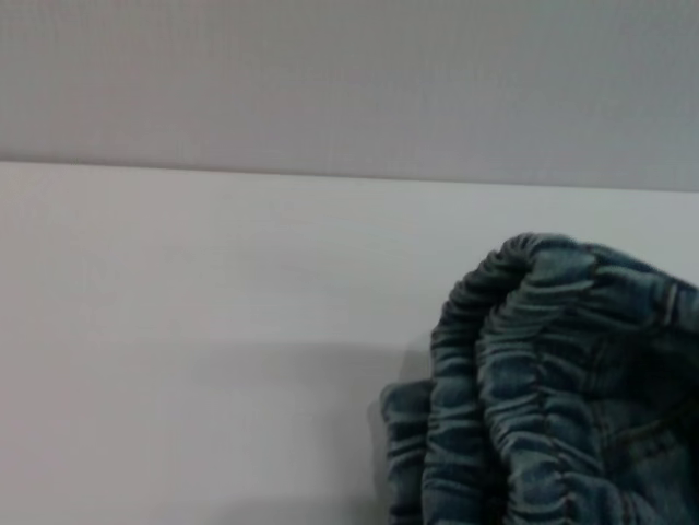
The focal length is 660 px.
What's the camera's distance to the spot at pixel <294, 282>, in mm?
301 mm

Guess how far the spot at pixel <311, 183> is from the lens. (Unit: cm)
35.0 cm

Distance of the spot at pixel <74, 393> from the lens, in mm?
252 mm

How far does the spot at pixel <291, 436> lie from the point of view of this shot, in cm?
24.9 cm

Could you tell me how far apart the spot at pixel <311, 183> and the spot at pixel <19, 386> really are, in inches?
6.6 in

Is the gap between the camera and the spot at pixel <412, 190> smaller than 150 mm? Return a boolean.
false

